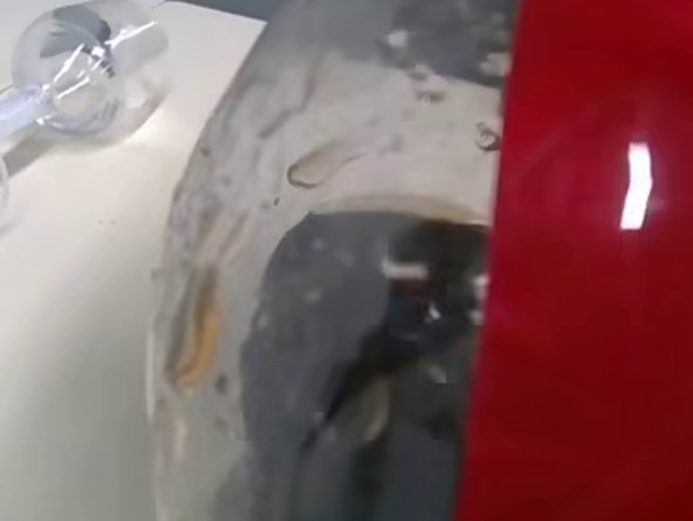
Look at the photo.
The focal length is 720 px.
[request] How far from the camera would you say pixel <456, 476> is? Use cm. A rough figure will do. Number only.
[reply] 6
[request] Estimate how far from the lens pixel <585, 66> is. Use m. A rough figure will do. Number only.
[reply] 0.10
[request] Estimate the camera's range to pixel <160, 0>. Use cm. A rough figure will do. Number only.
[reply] 62
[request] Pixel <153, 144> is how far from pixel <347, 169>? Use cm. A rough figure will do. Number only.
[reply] 31
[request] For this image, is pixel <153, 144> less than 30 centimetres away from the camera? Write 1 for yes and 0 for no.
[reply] 0
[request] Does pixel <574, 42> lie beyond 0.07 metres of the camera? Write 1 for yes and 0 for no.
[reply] 1
